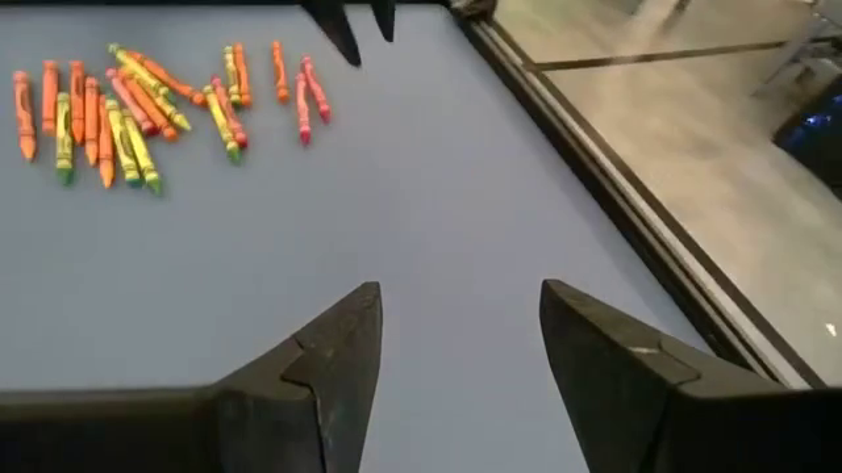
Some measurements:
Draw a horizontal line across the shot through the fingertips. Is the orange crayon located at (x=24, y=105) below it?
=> no
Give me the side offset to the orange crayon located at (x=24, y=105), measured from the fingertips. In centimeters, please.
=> 30.1 to the left
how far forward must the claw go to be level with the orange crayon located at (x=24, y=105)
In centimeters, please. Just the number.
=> 22.8
